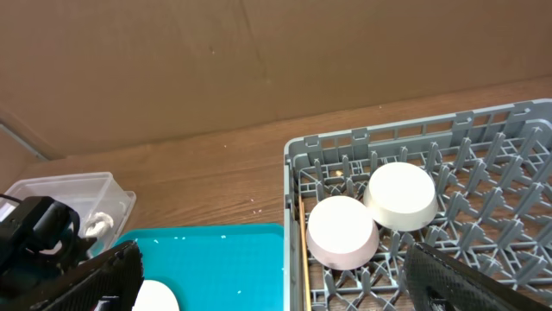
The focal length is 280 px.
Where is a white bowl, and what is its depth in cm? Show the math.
Pixel: (341, 229)
Edge pixels: (321, 201), (359, 265)
Apparent span = sqrt((359 - 321)^2 + (265 - 201)^2) = 74 px
Actual span: about 11.1 cm
Depth = focal length * actual span / apparent span = 280 * 11.1 / 74 = 42.0 cm
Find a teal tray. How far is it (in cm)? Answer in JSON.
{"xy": [217, 263], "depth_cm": 54.2}
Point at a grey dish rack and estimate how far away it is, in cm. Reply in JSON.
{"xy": [481, 148], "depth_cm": 54.8}
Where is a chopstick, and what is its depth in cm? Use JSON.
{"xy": [302, 206], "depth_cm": 55.8}
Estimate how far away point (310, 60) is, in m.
0.647
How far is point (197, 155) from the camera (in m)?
0.777
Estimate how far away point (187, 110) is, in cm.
77.1
